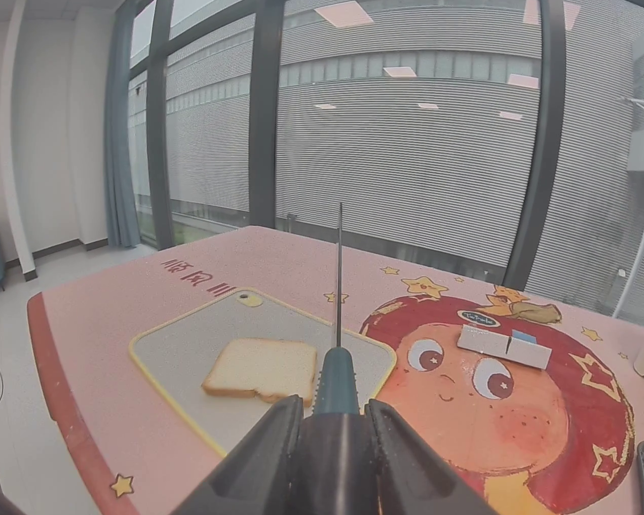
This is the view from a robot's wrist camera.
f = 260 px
### What distance separates the bread at (261, 368) from the spot at (489, 414)? Measure in meters.
0.227

### Compare the depth of the spot at (314, 86) and the spot at (489, 414); which is closer to the camera?
spot at (489, 414)

### I want to know how far the spot at (265, 213) is from the camera. Measure in meters.
1.686

### Which one is closer up, the spot at (462, 193) or the bread at (261, 368)?
bread at (261, 368)

### What's the camera depth reading for the spot at (398, 174)? Measure in meters.
1.240

### How far away does the spot at (342, 220) sit from the point where this was shot? Measure in meters.
1.476

### What's the depth to the spot at (344, 383)? Measure in meters.
0.076

